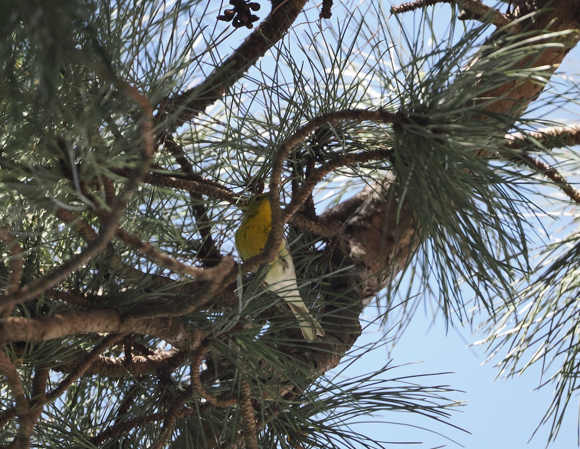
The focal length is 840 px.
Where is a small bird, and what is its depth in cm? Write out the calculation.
Pixel: (279, 265)
Edges: (247, 207), (313, 339)
Size in the image = sqrt((313 - 247)^2 + (339 - 207)^2) = 148 px
Actual size: about 12.5 cm
Distance from the camera = focal length * actual size / size in the image = 840 * 12.5 / 148 = 70.9 cm
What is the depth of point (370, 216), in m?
0.751
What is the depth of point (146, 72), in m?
0.537
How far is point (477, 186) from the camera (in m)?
0.546
